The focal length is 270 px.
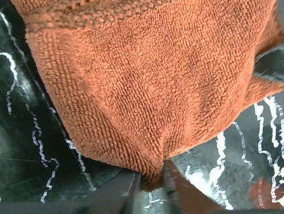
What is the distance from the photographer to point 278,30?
0.168 meters

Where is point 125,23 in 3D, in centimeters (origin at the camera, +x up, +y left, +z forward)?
(3.6, 0.7, 12.1)

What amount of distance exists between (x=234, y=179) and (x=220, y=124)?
6.5cm

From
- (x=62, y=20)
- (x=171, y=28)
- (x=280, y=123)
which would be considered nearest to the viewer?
(x=62, y=20)

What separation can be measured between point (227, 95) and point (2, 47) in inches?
4.24

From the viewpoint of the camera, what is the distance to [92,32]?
0.116m

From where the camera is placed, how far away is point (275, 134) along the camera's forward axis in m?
0.206

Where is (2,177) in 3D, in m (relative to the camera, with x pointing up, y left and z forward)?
(-0.032, 0.062, 0.121)

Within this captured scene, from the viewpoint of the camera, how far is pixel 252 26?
0.141 m

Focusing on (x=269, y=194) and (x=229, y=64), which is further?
(x=269, y=194)

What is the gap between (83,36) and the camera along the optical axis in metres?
0.115

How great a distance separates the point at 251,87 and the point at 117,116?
9.1cm

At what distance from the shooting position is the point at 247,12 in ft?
0.457

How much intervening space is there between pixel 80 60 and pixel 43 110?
0.031m

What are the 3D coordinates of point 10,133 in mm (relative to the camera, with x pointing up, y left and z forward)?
(-12, 58, 120)

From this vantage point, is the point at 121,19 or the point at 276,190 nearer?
the point at 121,19

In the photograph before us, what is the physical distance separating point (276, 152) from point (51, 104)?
17.7 centimetres

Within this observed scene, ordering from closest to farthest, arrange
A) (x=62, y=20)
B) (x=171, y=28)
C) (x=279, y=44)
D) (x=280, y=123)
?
(x=62, y=20), (x=171, y=28), (x=279, y=44), (x=280, y=123)

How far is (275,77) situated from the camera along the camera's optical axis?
0.158 metres

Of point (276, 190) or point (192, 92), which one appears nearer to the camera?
point (192, 92)

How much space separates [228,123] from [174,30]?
0.207 ft

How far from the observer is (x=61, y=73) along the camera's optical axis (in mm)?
112

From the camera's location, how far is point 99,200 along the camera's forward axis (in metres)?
0.083
